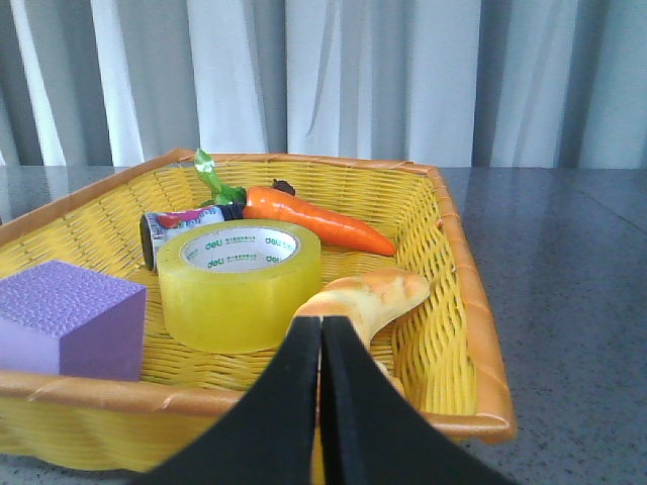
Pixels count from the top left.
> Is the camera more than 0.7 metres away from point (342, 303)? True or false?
False.
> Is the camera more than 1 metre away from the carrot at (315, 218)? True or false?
False.
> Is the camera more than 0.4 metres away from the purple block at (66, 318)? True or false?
False.
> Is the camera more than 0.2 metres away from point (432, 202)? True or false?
True.
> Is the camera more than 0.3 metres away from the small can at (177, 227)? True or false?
True.
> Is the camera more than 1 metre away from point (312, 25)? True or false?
False.
